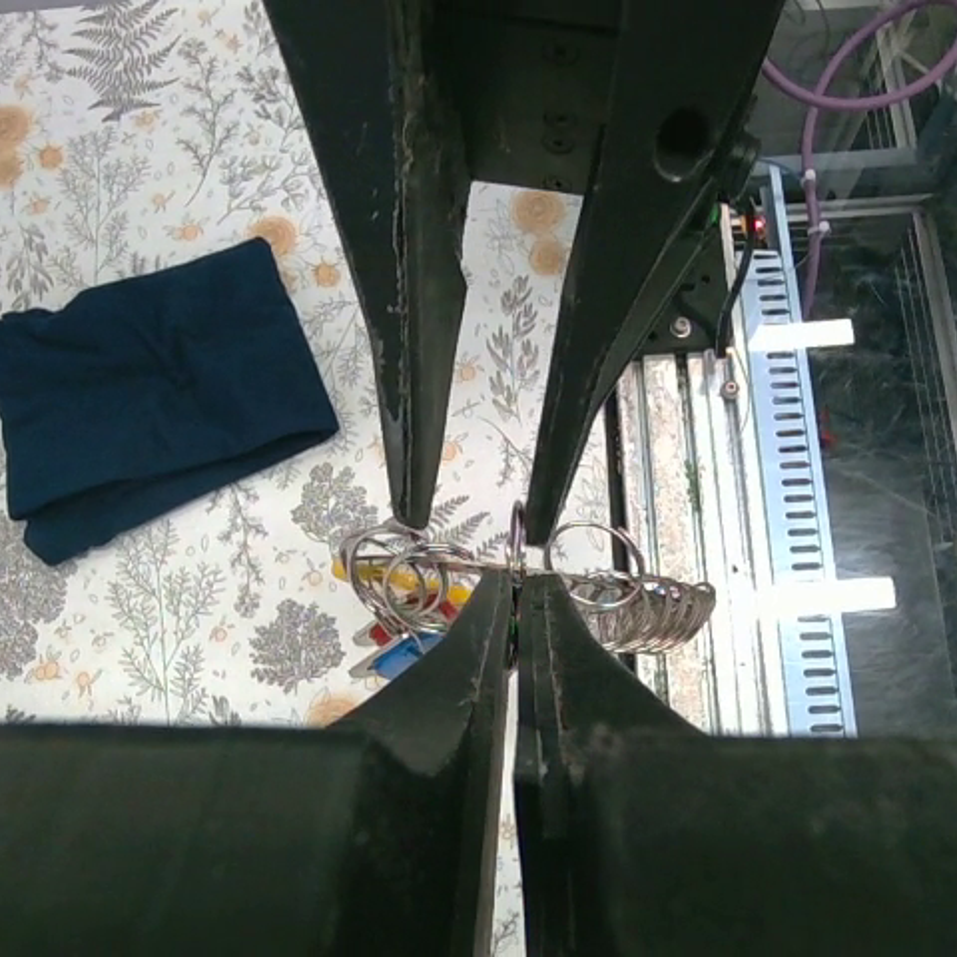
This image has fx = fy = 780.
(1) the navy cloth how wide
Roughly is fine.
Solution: Around 22 cm
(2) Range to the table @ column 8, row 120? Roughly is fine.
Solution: Around 63 cm
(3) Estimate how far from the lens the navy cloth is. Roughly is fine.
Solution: Around 52 cm
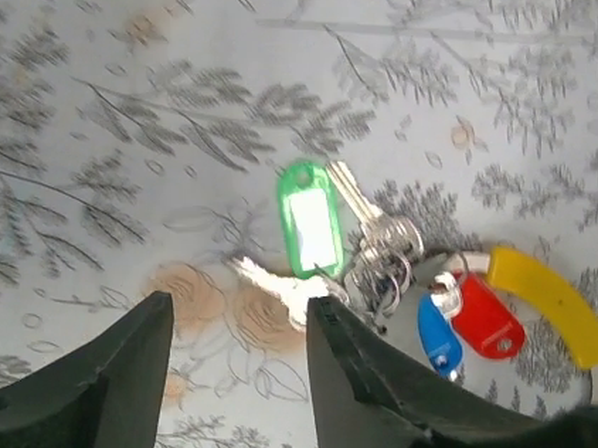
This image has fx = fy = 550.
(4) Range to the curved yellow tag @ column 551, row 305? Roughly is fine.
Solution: Around 24 cm
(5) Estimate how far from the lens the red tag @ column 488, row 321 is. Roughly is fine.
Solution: Around 23 cm
